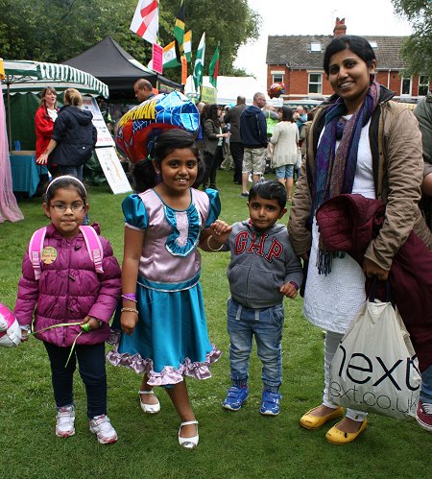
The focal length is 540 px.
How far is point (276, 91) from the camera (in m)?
10.371
